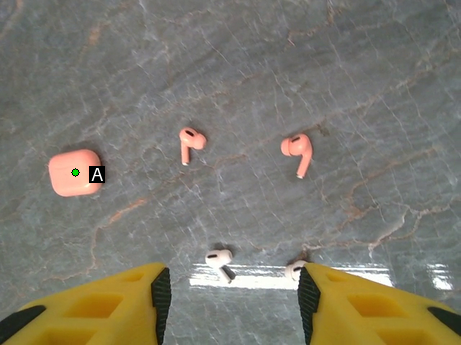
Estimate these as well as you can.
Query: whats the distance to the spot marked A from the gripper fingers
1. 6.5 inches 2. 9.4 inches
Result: 2
